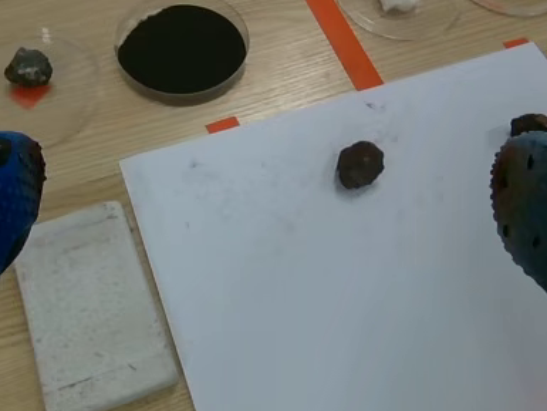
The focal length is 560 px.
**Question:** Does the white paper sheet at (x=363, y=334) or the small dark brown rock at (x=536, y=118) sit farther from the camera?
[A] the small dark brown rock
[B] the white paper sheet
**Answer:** [A] the small dark brown rock

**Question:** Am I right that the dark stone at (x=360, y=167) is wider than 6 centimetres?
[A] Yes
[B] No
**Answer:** [B] No

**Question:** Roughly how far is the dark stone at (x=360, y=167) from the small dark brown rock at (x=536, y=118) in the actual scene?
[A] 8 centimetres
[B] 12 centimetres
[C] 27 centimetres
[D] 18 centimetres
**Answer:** [B] 12 centimetres

